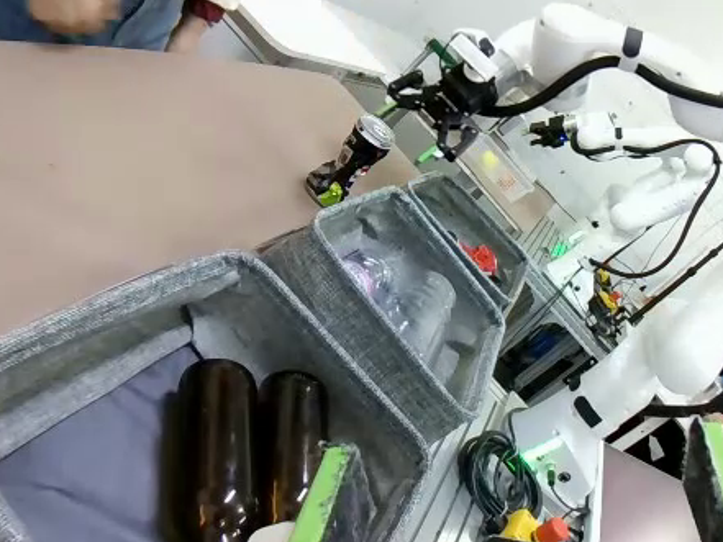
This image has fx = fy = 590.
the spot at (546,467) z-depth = 924 millimetres.
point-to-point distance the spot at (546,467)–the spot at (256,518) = 709 millimetres.
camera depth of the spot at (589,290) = 1948 millimetres.
